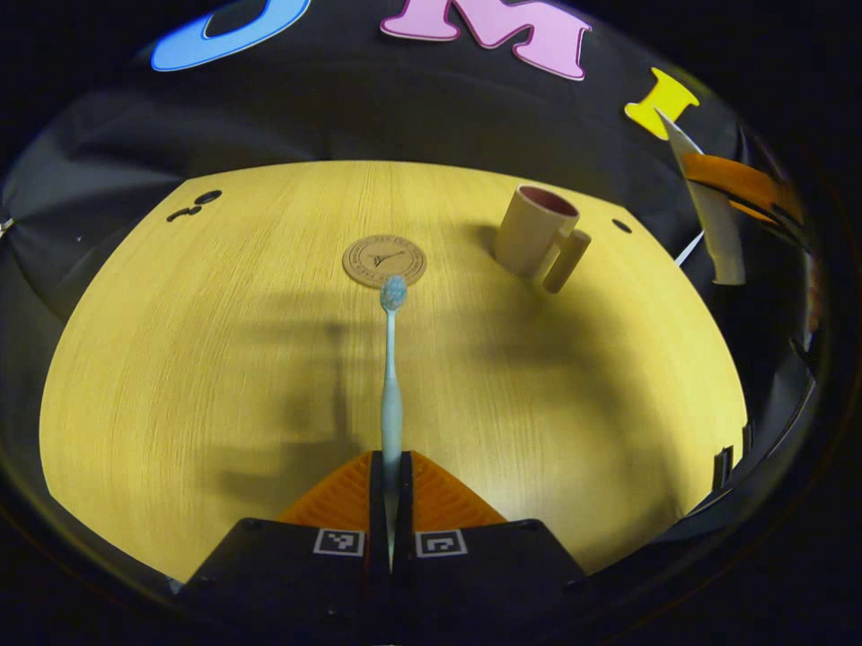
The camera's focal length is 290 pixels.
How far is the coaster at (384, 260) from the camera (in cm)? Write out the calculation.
Real size ≈ 9.2 cm
Opposite edges: (343, 267), (424, 254)
Apparent size = √((424 - 343)² + (267 - 254)²) = 82 px
Depth = focal length · real size / apparent size = 290 · 9.2 / 82 = 32.5 cm
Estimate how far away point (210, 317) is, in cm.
24.6
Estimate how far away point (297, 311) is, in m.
0.258
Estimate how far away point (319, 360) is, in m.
0.231
